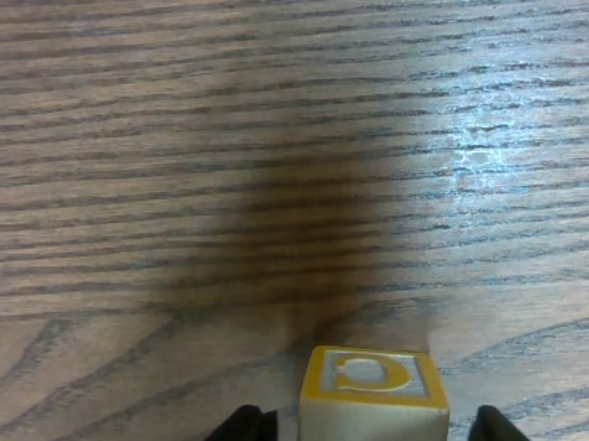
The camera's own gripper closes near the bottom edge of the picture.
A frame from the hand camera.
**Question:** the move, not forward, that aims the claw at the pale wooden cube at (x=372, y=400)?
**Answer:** Right: 0.4 cm, up: 0.9 cm.

